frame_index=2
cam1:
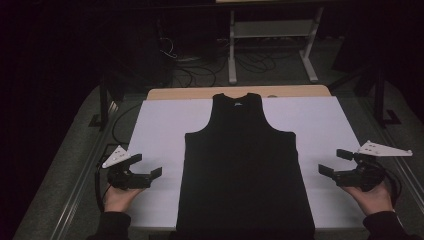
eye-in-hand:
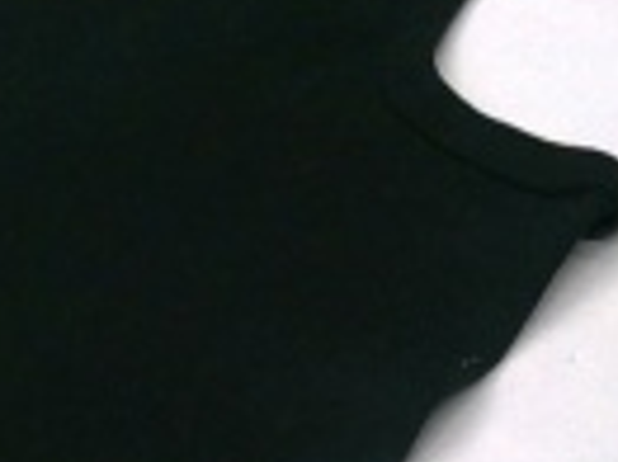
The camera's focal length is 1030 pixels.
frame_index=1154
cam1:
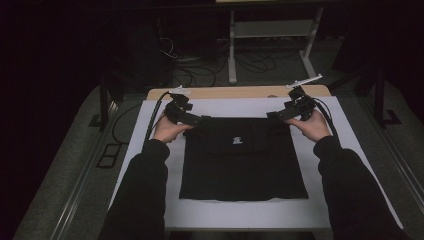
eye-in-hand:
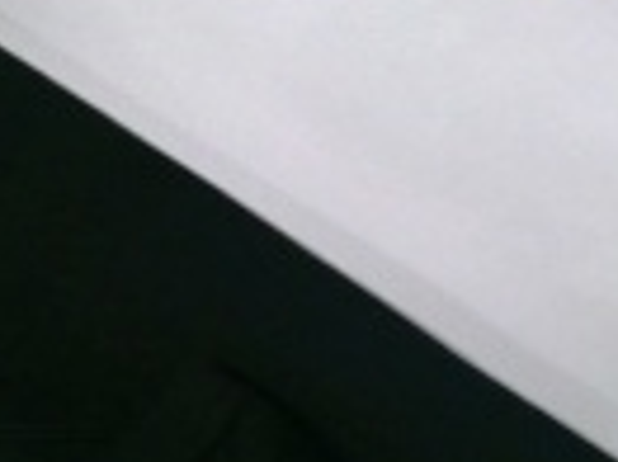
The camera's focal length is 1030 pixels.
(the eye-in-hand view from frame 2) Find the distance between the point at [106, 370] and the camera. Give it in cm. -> ~23.8cm
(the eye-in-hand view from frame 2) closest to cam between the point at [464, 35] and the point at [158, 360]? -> the point at [158, 360]
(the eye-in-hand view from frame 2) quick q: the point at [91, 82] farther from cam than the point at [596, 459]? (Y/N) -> Y
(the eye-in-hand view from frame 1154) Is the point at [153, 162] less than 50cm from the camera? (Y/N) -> Y
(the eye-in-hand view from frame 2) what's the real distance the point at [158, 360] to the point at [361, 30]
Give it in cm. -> ~14.7cm
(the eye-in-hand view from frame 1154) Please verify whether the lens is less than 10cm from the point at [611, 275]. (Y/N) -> N
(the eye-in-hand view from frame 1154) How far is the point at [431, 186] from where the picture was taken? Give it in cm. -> ~25.3cm
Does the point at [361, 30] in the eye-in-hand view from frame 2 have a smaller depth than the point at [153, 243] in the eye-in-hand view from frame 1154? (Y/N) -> N
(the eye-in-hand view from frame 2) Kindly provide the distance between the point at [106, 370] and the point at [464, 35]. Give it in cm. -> ~16.8cm
